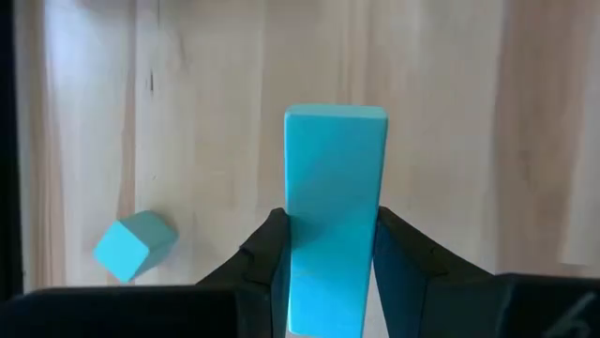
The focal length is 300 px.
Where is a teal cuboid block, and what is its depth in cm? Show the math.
Pixel: (138, 239)
Opposite edges: (112, 224), (157, 264)
Size in pixels = √((157 - 112)² + (264 - 224)²) = 60 px
True size ≈ 3.9 cm
Depth = focal length × true size / size in pixels = 300 × 3.9 / 60 = 19.5 cm
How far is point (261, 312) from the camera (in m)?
0.063
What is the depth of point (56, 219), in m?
0.225
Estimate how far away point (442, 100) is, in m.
0.177
